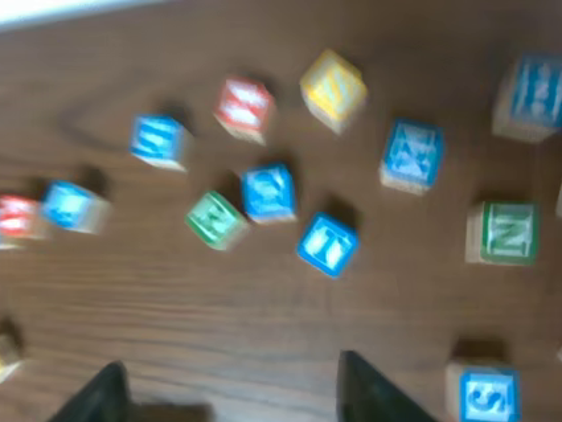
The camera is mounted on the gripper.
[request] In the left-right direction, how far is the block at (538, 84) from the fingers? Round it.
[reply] 19 centimetres right
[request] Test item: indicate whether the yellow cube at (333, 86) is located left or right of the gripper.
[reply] right
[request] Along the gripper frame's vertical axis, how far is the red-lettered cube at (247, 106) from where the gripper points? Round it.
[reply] 3 centimetres up
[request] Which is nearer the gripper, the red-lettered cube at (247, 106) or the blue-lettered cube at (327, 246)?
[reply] the blue-lettered cube
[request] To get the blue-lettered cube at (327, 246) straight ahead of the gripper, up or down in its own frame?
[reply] down
